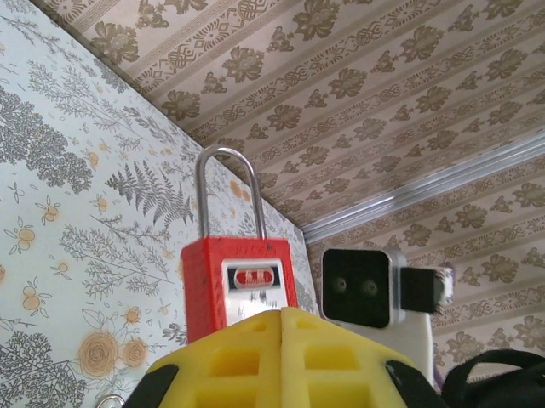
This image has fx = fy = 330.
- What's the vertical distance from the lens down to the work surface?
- 0.31 m.
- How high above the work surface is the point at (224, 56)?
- 0.14 m.
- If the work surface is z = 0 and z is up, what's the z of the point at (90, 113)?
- 0.00 m.
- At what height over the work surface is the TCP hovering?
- 0.26 m.
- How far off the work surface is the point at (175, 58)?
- 0.08 m.
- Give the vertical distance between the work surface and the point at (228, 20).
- 0.18 m.
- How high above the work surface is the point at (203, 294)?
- 0.24 m.
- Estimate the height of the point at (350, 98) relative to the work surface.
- 0.28 m.
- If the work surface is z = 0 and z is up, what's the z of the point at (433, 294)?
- 0.30 m.
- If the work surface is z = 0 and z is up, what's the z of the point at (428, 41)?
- 0.44 m.
